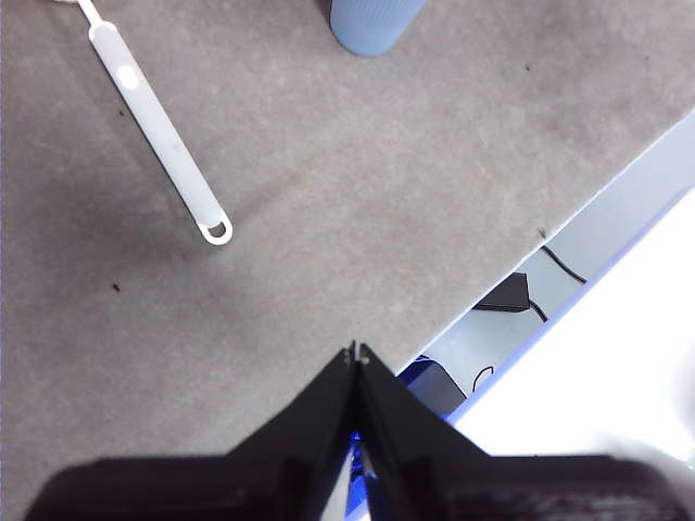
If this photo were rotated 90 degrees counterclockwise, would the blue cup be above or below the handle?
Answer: above
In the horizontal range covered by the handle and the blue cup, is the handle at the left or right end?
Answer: left
